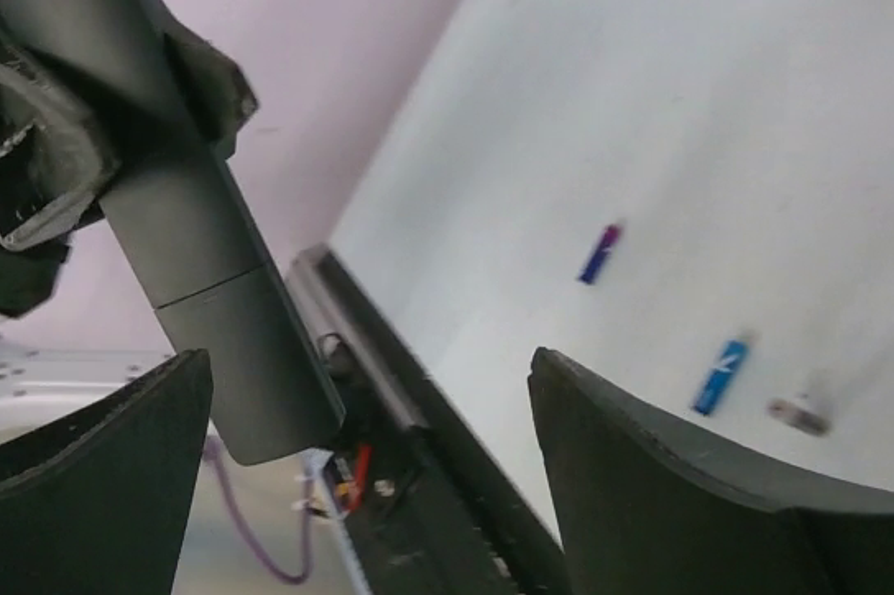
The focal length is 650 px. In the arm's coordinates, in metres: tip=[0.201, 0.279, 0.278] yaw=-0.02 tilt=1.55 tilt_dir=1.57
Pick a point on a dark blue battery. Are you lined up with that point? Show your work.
Dark blue battery: at (735, 352)
Where the gripper would land if lowered vertically: (855, 546)
Error right in the picture ≈ -0.012 m
Error up in the picture ≈ 0.100 m
Picture right, in the arm's axes = (cos(yaw), sin(yaw)) = (cos(-0.02), sin(-0.02)) = (1.000, -0.020)
Picture up, in the arm's axes = (-sin(yaw), cos(yaw)) = (0.020, 1.000)
Move = error right × picture right + error up × picture up = -0.012 × (1.000, -0.020) + 0.100 × (0.020, 1.000) = (-0.010, 0.100) m
Goal = tip + move = (0.201, 0.279) + (-0.010, 0.100) = (0.191, 0.379) m
Length of the move = √((-0.010)² + 0.100²) = 0.100 m
Lined up (within 0.02 m)? 0.100 ≥ 0.02, so no
